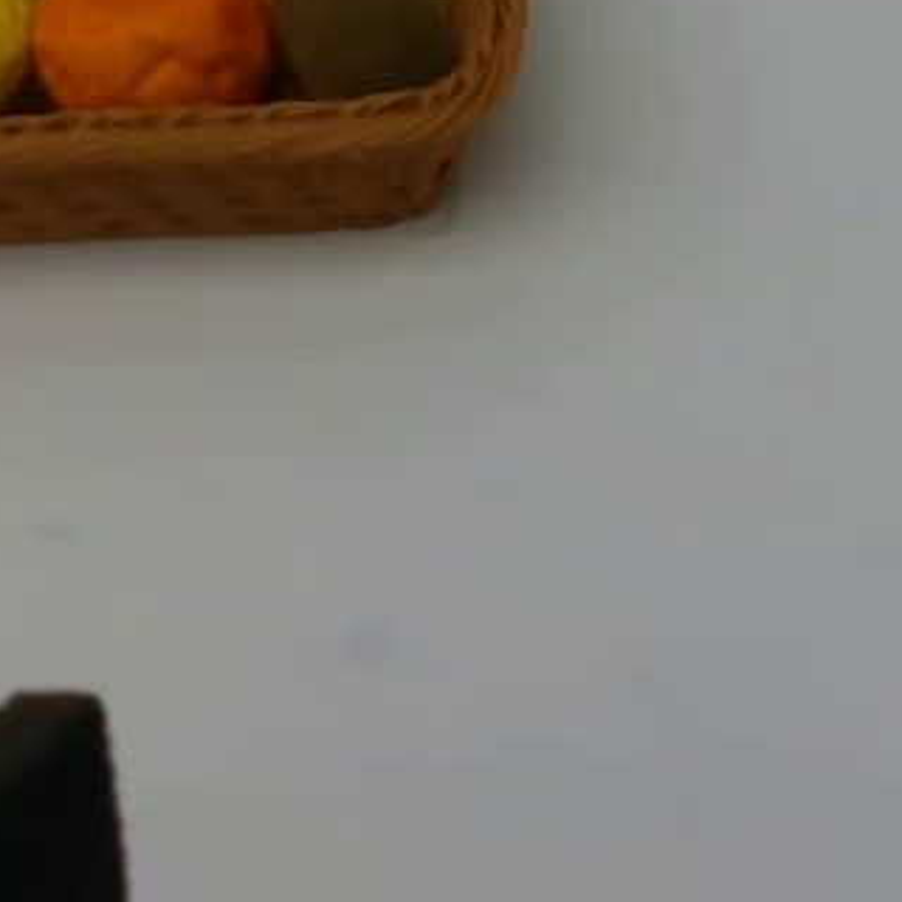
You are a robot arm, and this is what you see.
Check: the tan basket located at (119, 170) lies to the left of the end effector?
Yes.
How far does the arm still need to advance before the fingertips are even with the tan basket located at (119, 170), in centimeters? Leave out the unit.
39.1
